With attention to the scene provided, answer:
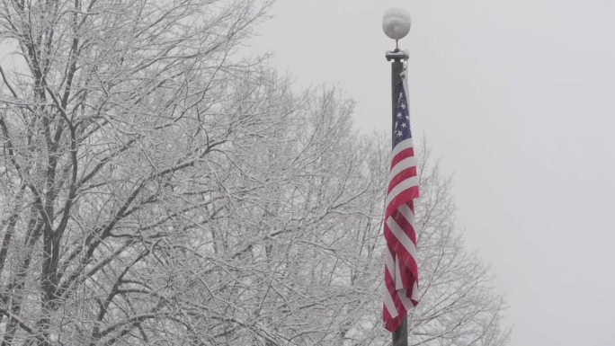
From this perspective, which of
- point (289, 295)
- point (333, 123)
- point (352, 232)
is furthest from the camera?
point (333, 123)

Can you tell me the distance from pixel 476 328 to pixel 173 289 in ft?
45.1

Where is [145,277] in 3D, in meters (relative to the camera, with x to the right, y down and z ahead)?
(-1.90, 1.22, 18.98)

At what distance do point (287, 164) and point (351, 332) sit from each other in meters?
6.39

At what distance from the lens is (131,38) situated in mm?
19062

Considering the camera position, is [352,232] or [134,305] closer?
[134,305]

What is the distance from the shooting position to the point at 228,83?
75.6ft

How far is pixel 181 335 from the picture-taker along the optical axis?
18.7m

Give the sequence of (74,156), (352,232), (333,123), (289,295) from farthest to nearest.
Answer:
1. (333,123)
2. (352,232)
3. (289,295)
4. (74,156)

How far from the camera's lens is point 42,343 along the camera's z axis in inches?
696

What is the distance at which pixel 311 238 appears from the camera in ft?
69.8

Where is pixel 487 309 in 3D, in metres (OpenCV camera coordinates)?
(3.55, 2.69, 31.98)

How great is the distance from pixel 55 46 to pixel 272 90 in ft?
32.4

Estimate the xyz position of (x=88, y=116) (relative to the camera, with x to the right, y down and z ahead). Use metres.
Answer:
(-2.45, -0.63, 18.12)

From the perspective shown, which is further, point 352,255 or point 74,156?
point 352,255

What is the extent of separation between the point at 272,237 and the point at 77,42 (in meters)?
3.39

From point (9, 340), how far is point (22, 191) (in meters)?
1.66

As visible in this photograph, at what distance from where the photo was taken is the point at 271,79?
85.6 feet

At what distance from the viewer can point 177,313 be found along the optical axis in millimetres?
18281

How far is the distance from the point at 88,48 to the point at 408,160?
5543 mm

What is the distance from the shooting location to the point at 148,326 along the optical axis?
18.8 metres

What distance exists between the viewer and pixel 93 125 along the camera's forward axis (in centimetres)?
2033

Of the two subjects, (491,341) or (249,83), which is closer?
(249,83)
